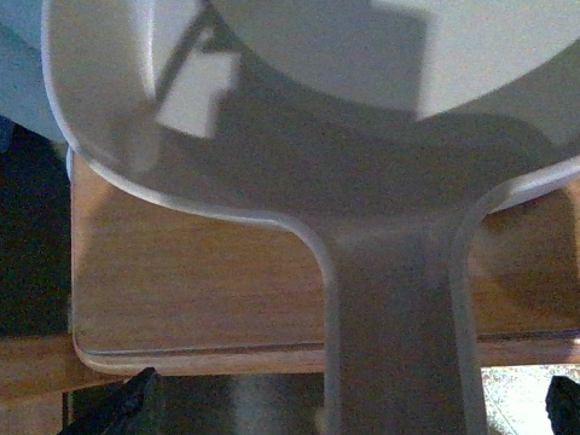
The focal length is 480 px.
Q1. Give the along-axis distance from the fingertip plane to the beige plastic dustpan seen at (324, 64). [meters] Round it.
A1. 0.12 m

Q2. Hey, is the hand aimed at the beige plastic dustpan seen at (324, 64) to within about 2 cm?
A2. no

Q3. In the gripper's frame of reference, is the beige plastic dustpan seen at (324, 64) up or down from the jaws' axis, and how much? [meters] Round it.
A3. up: 0.05 m

